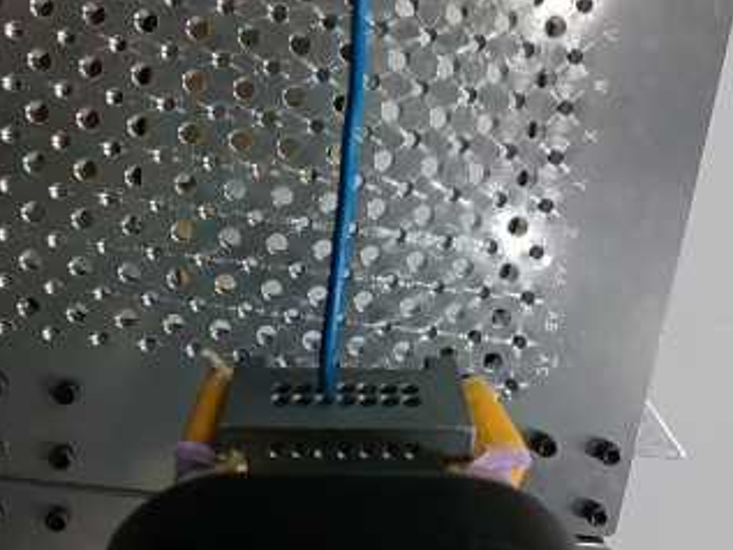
(1) Estimate how far from the lens the spot at (8, 500) is. Round it. Write numbers in words.
Solution: Thirty centimetres.
(2) Estimate how far from the lens the spot at (514, 380) is. Round it. Write numbers in words.
Solution: Thirty-one centimetres.
(3) Estimate how far from the lens the spot at (569, 317) is. Round it. Write numbers in words.
Solution: Thirty-one centimetres.
(4) Estimate how far from the lens the spot at (324, 155) is. Round it. Write numbers in words.
Solution: Twenty-nine centimetres.
(5) Estimate how far from the lens the spot at (343, 320) is. Round it. Write numbers in words.
Solution: Thirty centimetres.
(6) Estimate how far from the lens the spot at (671, 181) is. Round it. Write numbers in words.
Solution: Thirty centimetres.
(7) What's the straight distance from the spot at (514, 380) over to the spot at (671, 181)? Round it. Write numbers in words.
Solution: Eleven centimetres.
(8) What depth would a depth sensor at the camera report for the spot at (687, 428)? Round it. Write numbers in words.
Solution: Thirty-three centimetres.
